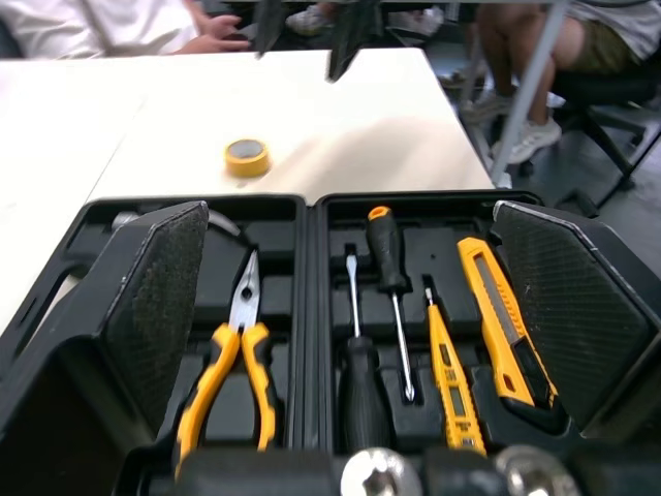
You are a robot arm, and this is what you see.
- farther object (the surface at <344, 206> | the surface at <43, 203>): The surface at <43, 203>.
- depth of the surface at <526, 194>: 31 centimetres.
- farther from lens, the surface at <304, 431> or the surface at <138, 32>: The surface at <138, 32>.
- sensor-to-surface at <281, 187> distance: 41 centimetres.
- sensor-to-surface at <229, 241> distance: 32 centimetres.
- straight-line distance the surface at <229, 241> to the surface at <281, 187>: 11 centimetres.
